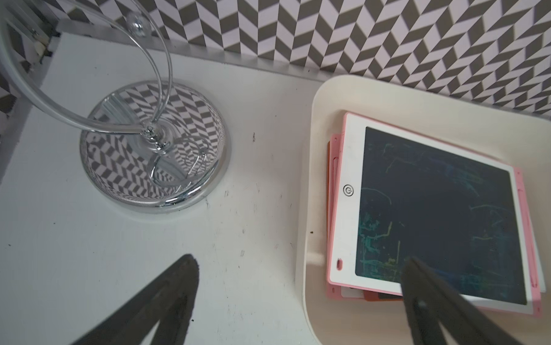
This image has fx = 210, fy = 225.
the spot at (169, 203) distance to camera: 238 mm
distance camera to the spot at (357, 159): 220 mm
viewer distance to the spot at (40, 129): 257 mm
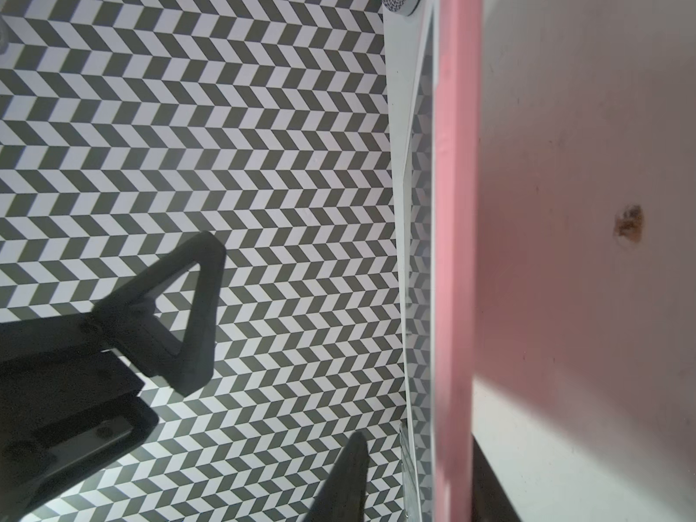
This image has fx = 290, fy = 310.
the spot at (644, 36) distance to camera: 66 mm
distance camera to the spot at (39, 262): 415 mm
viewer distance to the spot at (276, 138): 430 mm
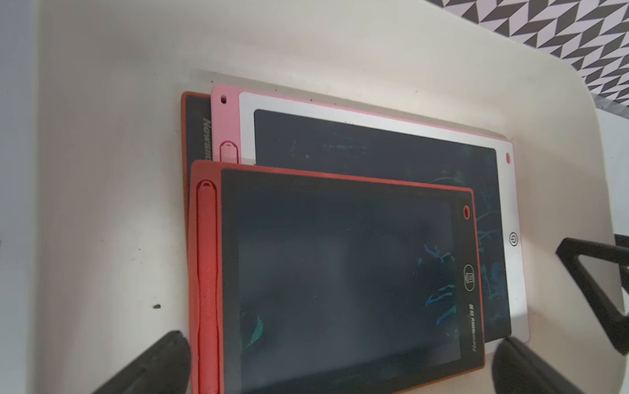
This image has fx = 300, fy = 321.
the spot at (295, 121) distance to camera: 199 mm
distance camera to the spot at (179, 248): 169 mm
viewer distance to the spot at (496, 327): 261 mm
